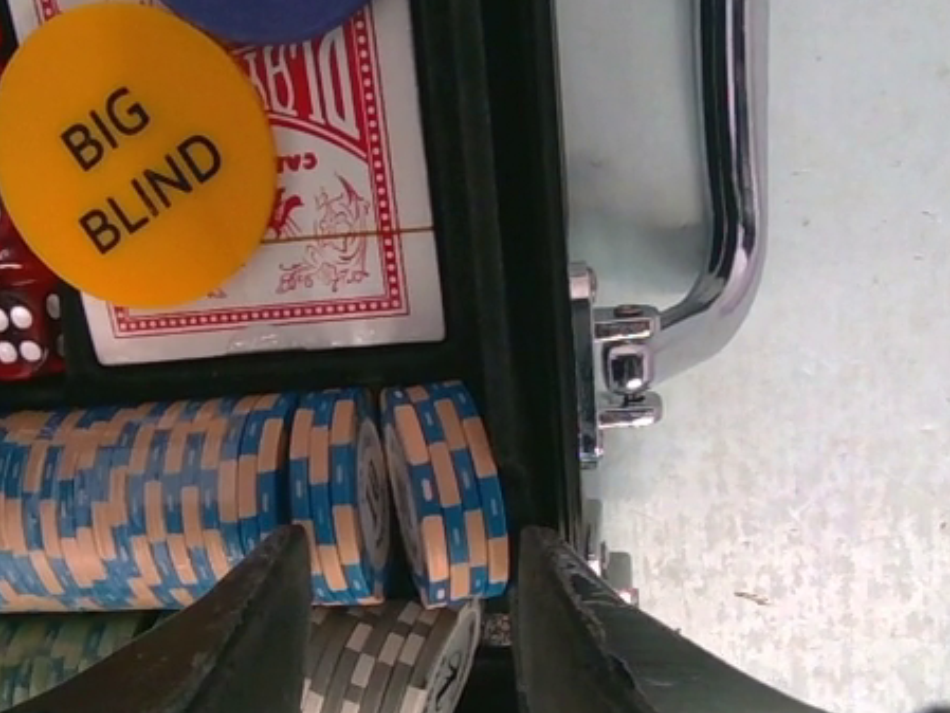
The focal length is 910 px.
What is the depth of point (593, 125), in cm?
16.3
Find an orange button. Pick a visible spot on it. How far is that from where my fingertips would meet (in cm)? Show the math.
Where the fingertips would meet: at (412, 547), depth ≈ 14.9 cm
Orange button: at (134, 140), depth ≈ 14.7 cm
Forward = object depth − fingertip depth = 14.7 − 14.9 = -0.2 cm
Right of the fingertips ≈ -4.5 cm
Down from the fingertips ≈ -6.6 cm
Total distance = √(forward² + right² + down²) = √((-0.2)² + (-4.5)² + (-6.6)²) = 8.0 cm
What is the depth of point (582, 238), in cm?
17.0
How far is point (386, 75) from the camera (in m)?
0.14
